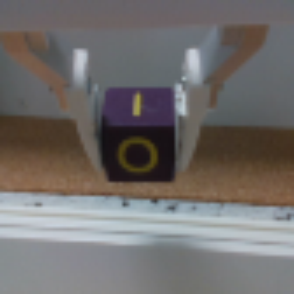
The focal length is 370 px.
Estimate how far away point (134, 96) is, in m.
0.200
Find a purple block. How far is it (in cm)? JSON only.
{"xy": [138, 134], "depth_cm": 18.4}
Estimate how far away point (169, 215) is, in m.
0.265
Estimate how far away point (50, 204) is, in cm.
27.2
